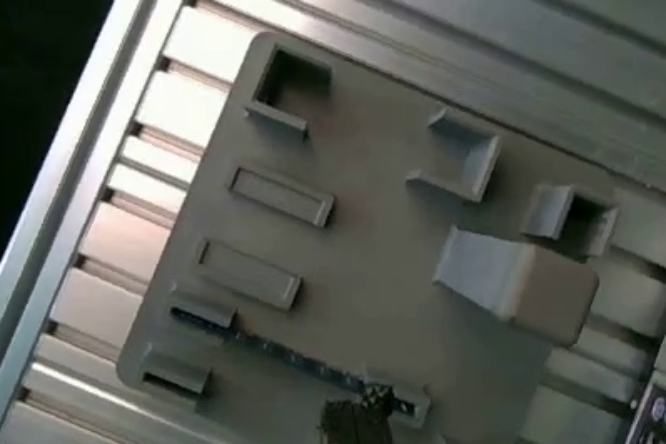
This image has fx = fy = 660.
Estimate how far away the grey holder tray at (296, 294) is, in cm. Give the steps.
Real size ≈ 21.6 cm
Edge pixels: (184, 206), (545, 359)
Apparent size = √((545 − 184)² + (359 − 206)²) = 392 px
Depth = focal length × real size / apparent size = 660 × 21.6 / 392 = 36.4 cm
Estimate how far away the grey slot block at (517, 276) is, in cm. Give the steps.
Real size ≈ 2.8 cm
Edge pixels: (499, 318), (531, 244)
Apparent size = √((531 − 499)² + (318 − 244)²) = 81 px
Depth = focal length × real size / apparent size = 660 × 2.8 / 81 = 22.8 cm
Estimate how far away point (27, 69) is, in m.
1.20
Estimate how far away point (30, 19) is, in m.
1.21
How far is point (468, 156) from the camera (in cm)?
36.2
